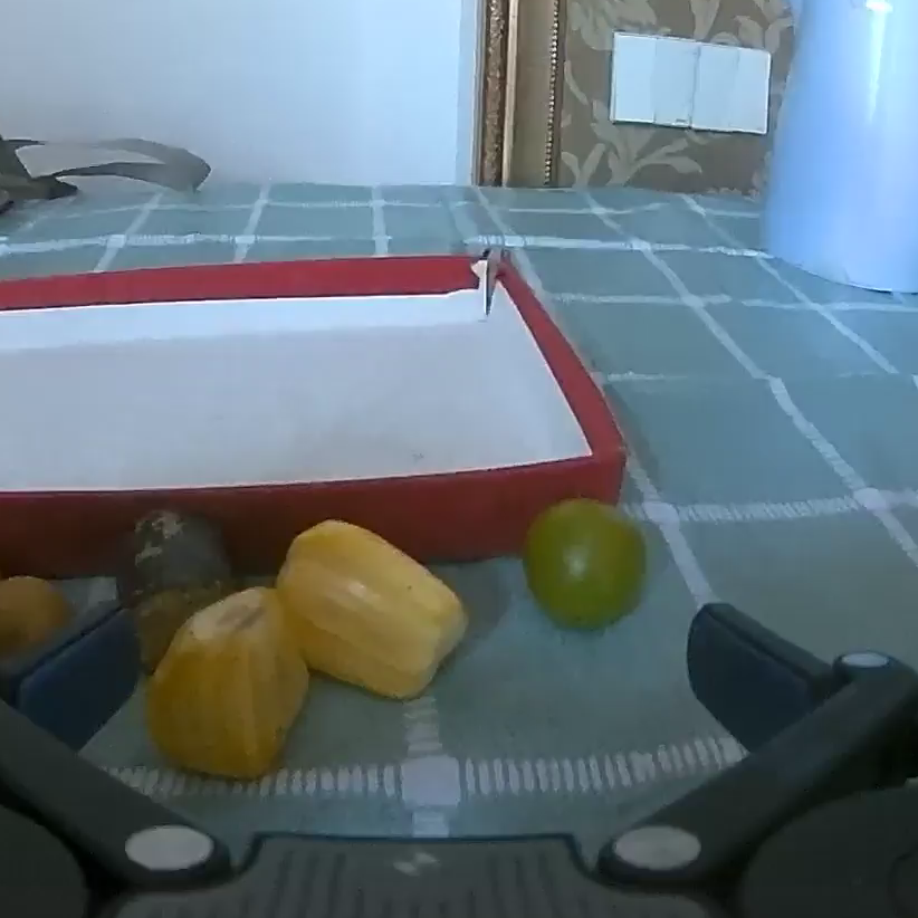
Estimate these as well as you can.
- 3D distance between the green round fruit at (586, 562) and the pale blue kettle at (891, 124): 457 millimeters.
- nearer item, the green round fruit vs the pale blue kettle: The green round fruit.
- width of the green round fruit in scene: 35 millimeters.
